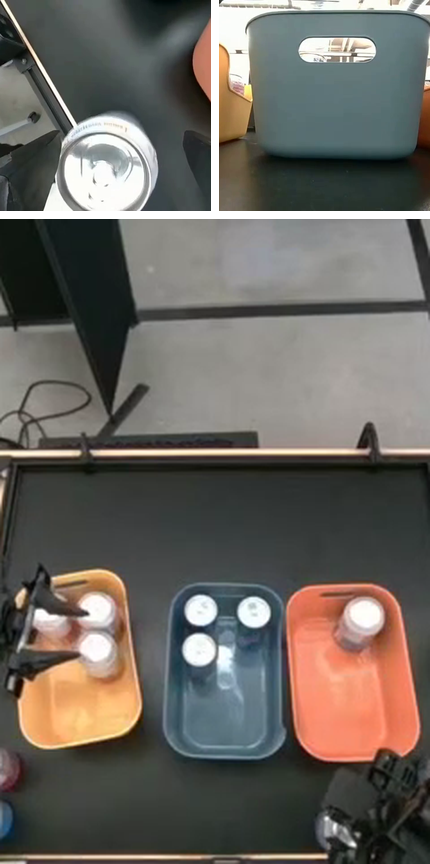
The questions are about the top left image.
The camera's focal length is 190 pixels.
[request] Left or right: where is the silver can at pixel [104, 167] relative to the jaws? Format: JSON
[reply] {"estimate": "left"}
